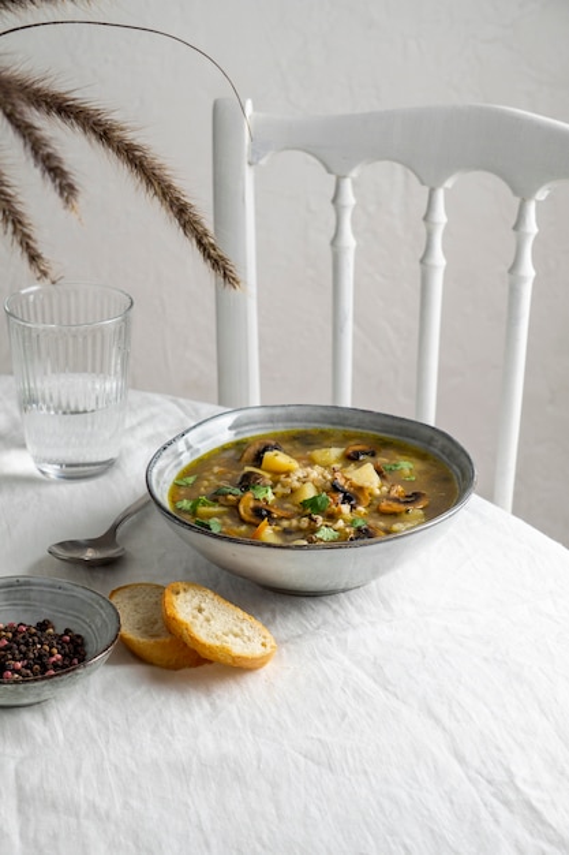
Measured end to end, the ceramic bowl @ (307, 557) is approximately 19 centimeters.
The camera depth at the bread slice @ (216, 626) is 95 centimeters.
In actual size, the bigger of the mushroom slice @ (258, 510) and the bread slice @ (216, 626) is the bread slice.
